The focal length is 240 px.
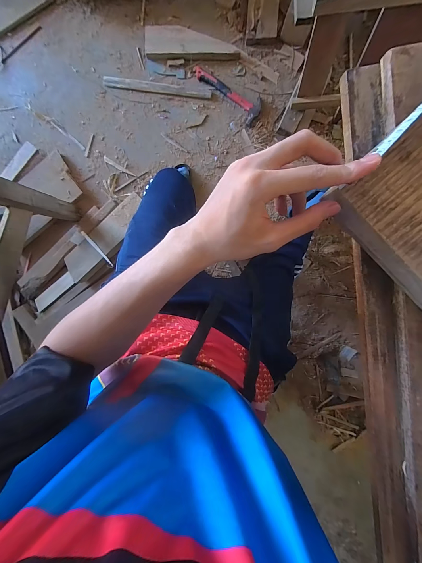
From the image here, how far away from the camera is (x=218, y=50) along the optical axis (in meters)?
1.07

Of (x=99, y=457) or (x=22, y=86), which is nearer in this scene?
(x=99, y=457)

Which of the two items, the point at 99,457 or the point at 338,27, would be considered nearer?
the point at 99,457

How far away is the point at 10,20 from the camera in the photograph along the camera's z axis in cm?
115.1

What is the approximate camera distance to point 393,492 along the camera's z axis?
0.29 m

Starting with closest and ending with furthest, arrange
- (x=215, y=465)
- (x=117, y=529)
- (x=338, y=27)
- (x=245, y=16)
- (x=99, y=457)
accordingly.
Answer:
(x=117, y=529)
(x=99, y=457)
(x=215, y=465)
(x=338, y=27)
(x=245, y=16)

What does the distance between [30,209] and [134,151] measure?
530 mm

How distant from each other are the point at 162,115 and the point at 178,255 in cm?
117.3

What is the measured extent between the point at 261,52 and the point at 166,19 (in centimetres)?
45.9

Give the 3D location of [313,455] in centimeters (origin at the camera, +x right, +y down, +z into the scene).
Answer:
(51.2, 86.7, 119.6)

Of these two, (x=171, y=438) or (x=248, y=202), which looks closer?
(x=248, y=202)

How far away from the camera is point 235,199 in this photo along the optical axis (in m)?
0.19

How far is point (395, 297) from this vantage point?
26.4cm

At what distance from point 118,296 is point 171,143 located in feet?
3.56

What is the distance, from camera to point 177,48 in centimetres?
108.4

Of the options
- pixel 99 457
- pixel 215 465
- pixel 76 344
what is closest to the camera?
pixel 99 457

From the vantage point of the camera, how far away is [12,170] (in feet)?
3.62

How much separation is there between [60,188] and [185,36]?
2.922ft

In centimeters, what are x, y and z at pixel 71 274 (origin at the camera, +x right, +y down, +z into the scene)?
(-64.1, -3.0, 111.0)

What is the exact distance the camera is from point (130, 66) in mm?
1119

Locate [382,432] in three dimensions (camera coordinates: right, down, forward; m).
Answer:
(0.204, 0.180, 0.286)

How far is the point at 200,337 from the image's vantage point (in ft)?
1.36

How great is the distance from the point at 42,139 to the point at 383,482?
5.303 ft
